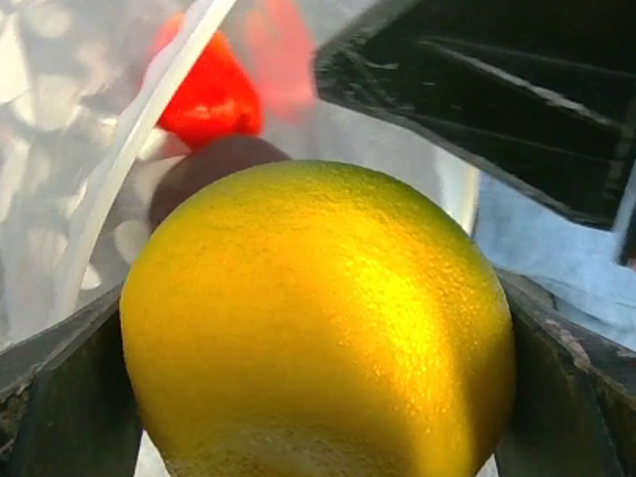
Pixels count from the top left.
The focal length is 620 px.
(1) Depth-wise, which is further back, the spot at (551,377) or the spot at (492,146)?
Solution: the spot at (492,146)
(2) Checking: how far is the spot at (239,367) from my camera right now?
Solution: approximately 94 mm
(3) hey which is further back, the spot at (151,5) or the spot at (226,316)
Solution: the spot at (151,5)
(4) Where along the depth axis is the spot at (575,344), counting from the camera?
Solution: approximately 98 mm
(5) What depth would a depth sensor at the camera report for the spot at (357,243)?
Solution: approximately 95 mm
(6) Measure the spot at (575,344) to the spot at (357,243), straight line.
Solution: approximately 39 mm
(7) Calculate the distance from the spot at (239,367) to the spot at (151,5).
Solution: approximately 233 mm
